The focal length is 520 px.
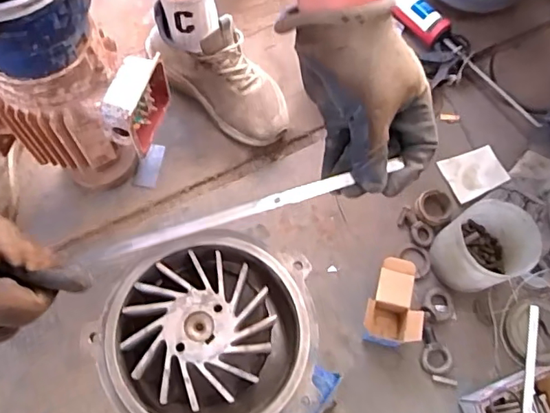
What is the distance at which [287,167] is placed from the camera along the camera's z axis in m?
0.900

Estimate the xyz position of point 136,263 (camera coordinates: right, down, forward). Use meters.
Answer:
(-0.105, 0.043, 0.391)

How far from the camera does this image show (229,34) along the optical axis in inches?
32.45

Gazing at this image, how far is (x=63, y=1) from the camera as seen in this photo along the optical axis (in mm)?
490

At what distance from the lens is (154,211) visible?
0.858 metres

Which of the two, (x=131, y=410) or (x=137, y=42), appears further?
(x=137, y=42)

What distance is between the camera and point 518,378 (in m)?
0.734

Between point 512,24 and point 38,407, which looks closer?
point 38,407

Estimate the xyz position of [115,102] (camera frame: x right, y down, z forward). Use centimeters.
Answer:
(-19.3, -12.4, 62.2)

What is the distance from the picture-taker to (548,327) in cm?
83.1

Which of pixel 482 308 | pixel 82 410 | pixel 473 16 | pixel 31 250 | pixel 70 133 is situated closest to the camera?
pixel 31 250

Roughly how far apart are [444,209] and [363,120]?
1.792 ft

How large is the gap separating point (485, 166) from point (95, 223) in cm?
66.7

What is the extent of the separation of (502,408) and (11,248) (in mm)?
690

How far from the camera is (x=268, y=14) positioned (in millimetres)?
1013

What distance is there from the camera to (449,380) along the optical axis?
79.8 cm

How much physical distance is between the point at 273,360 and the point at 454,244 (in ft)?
1.392

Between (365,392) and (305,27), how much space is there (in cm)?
59.4

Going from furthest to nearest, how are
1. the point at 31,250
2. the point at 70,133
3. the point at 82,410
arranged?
1. the point at 82,410
2. the point at 70,133
3. the point at 31,250

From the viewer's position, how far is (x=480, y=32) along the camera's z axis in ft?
3.456

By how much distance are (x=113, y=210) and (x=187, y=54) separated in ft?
0.930

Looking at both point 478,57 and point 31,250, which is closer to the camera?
point 31,250

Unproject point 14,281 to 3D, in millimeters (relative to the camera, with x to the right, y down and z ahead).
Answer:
(-176, 50, 347)
